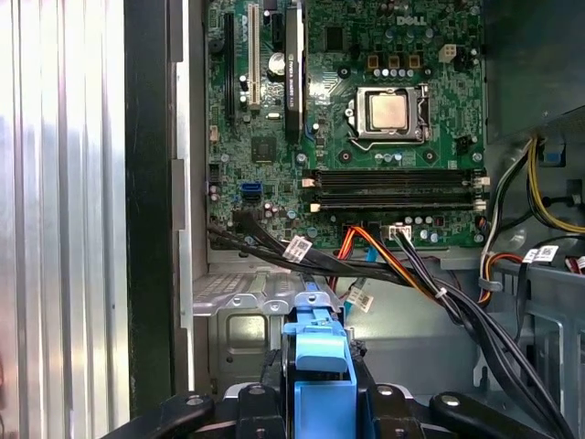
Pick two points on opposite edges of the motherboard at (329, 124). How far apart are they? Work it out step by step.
Physical size: about 24.4 cm
Edges: (208, 124), (483, 124)
Size in the image = 483 - 208 = 275 px
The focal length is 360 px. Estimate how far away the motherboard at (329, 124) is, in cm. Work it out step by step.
Distance = focal length * physical size / size in the image = 360 * 24.4 / 275 = 31.9 cm
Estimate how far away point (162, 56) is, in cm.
15.6
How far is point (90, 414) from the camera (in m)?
0.328
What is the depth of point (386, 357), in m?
0.335
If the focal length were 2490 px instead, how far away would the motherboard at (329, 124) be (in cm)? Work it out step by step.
Distance = focal length * physical size / size in the image = 2490 * 24.4 / 275 = 220.9 cm
